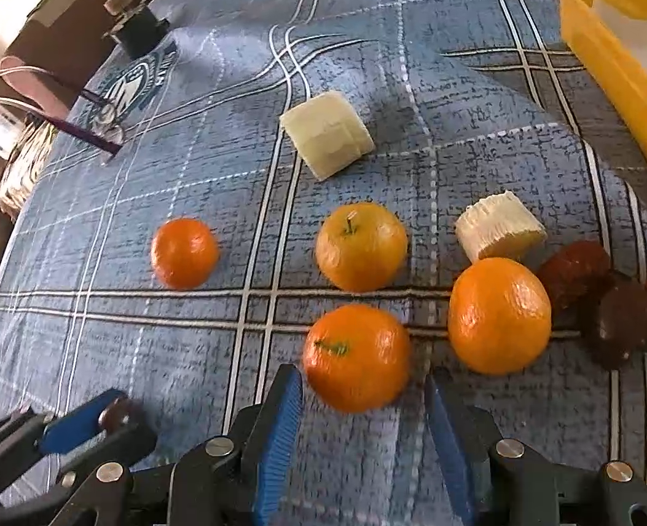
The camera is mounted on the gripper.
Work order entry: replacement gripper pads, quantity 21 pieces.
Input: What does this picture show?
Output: It shows small orange fruits and a few other pieces of food on a blue patterned tablecloth, with dark gripper jaws in the foreground.
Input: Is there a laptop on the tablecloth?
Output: No, there isn't.
Input: How much distance separates the camera from the orange at (357, 356)? I need it in millimeters. Digits only.
Output: 115
Input: Could you estimate how far the point at (349, 92) is from the camera? I need it in millimeters. Digits only.
Output: 187
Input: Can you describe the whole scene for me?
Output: Several orange citrus fruits, two pale chunks that look like cut banana, and a couple of dark reddish-brown items lie on a blue tablecloth with white lines. Dark gripper parts with blue pads reach in from the bottom edge. A yellow object is partly visible in the top right corner, and a pair of glasses is at the left.
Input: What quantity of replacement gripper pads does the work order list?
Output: The work order lists 21 pieces.
Input: Is it the point at (367, 115) or the point at (504, 226) that's closer to the camera?
Output: point at (504, 226)
